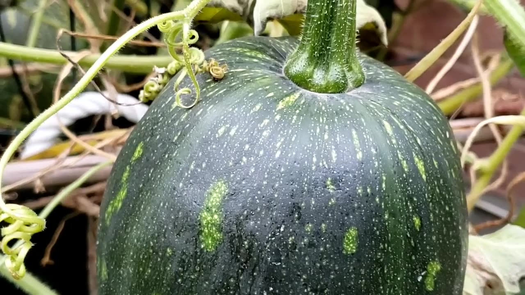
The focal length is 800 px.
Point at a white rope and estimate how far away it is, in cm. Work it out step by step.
Location: (81, 112)
Edge pixels: (25, 141), (134, 97)
Apparent span = √((134 - 25)² + (141 - 97)²) = 118 px
Physical span ≈ 7.2 cm
Depth = focal length · physical span / apparent span = 800 · 7.2 / 118 = 48.8 cm
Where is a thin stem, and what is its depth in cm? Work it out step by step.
Location: (474, 89)
Edge pixels: (442, 110), (513, 62)
Apparent span = √((513 - 442)² + (110 - 62)²) = 86 px
Physical span ≈ 5.9 cm
Depth = focal length · physical span / apparent span = 800 · 5.9 / 86 = 54.9 cm
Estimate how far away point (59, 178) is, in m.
0.446
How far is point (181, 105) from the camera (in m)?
0.327
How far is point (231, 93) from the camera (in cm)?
32.7
